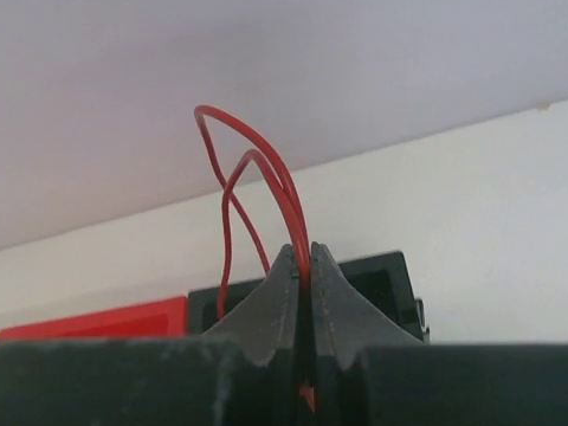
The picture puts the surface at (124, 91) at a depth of 28.8 centimeters.
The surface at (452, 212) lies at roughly 33.8 centimeters from the camera.
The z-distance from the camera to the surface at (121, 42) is 25.7 centimeters.
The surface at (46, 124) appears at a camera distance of 30.5 centimeters.
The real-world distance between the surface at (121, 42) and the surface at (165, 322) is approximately 15.9 centimeters.
